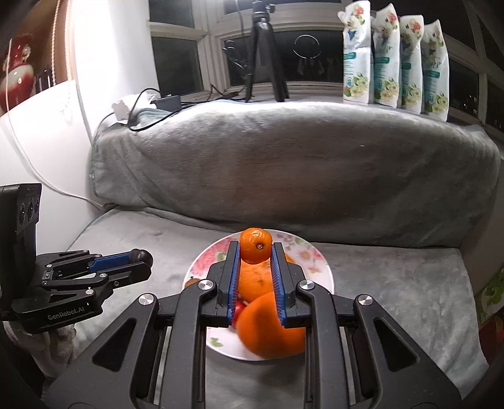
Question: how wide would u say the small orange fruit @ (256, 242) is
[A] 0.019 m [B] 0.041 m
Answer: A

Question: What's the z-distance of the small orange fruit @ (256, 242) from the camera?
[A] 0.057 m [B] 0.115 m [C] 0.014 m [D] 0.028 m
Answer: B

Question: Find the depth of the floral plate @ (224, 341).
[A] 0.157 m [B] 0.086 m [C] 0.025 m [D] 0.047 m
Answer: A

